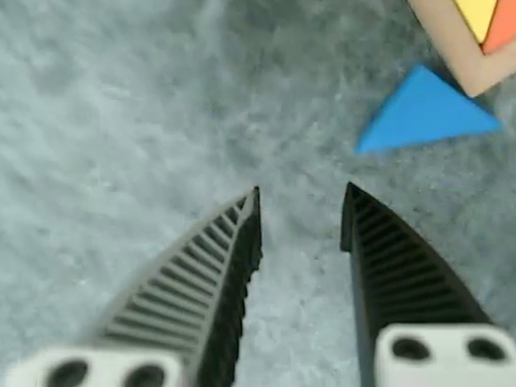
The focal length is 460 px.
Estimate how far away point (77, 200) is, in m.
0.175
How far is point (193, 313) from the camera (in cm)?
8.3
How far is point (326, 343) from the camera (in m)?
0.189
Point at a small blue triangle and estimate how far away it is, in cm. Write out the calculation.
Position in the image: (423, 113)
Edges: (415, 66), (428, 141)
Size in the image = √((428 − 415)² + (141 − 66)²) = 76 px
Physical size ≈ 2.4 cm
Depth = focal length × physical size ÷ size in the image = 460 × 2.4 ÷ 76 = 14.5 cm
